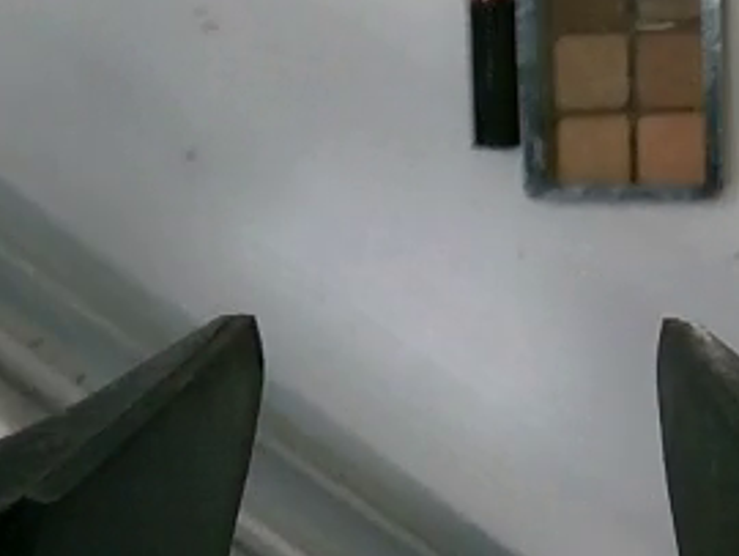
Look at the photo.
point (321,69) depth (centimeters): 30.2
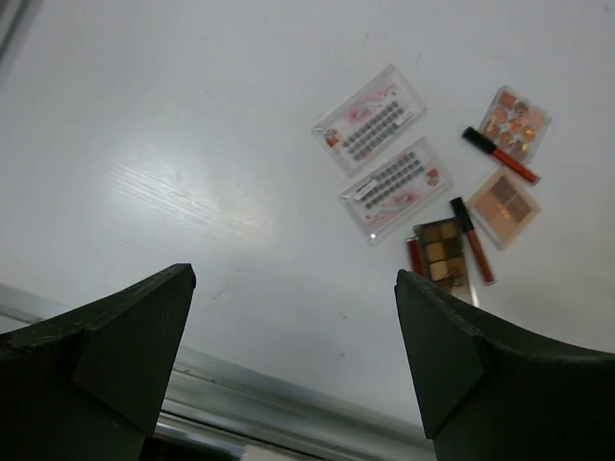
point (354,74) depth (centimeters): 40.7
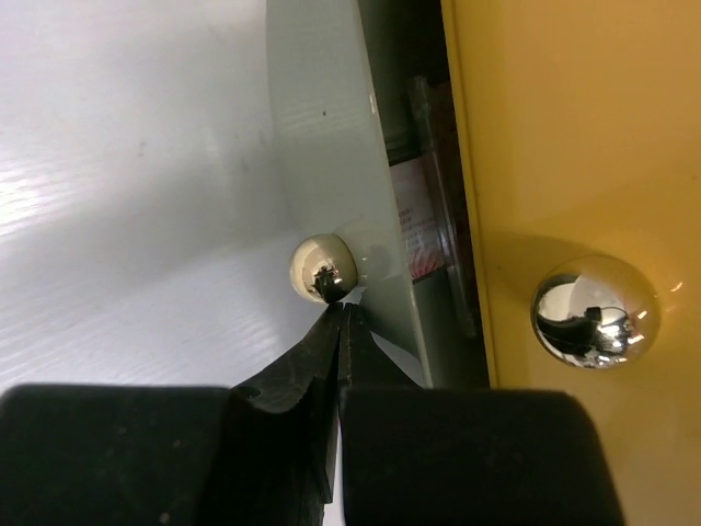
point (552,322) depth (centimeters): 8.4
